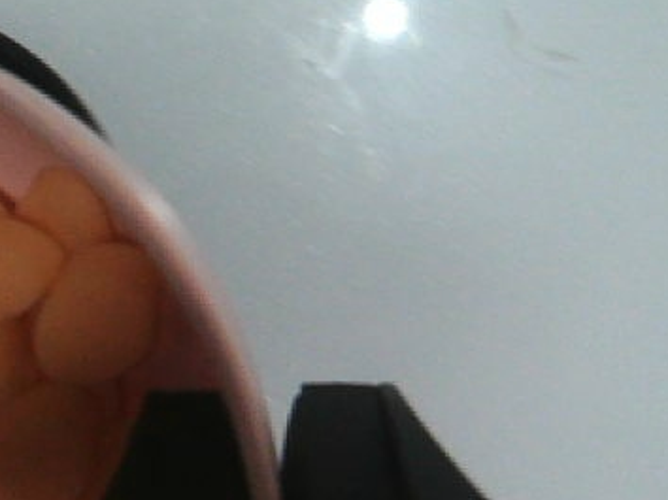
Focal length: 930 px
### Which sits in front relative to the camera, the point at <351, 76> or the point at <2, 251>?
point at <2, 251>

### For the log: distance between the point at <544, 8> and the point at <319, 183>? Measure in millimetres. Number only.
107

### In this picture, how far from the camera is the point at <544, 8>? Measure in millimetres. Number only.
353

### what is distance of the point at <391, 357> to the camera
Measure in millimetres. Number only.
320

